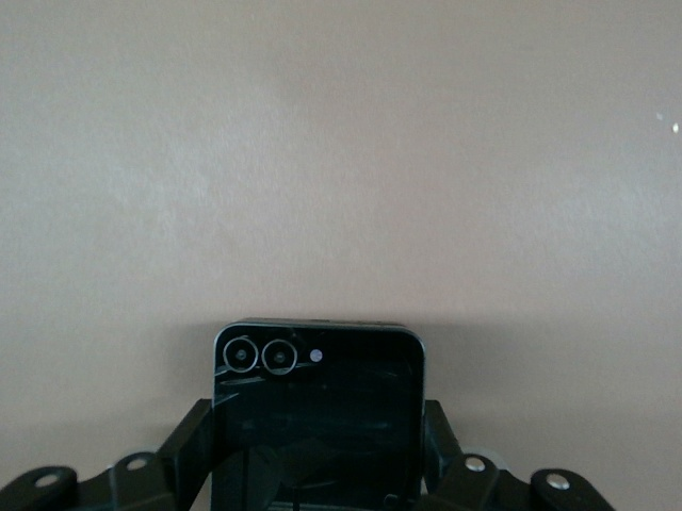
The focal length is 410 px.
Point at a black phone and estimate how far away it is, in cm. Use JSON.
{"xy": [318, 399], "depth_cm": 13.6}
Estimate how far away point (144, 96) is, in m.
0.172
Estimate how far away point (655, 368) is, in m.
0.194
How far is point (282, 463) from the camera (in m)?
0.135
